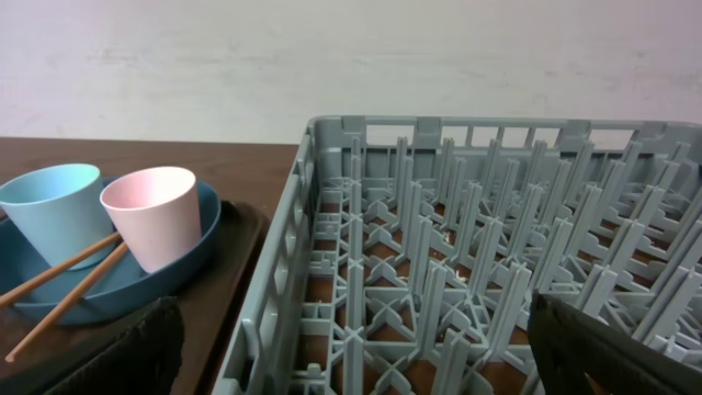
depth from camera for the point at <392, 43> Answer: 52.4 cm
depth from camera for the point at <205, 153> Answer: 58.1 cm
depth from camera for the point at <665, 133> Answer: 41.1 cm
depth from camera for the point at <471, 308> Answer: 29.1 cm
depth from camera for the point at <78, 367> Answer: 6.1 cm
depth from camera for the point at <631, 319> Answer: 28.4 cm
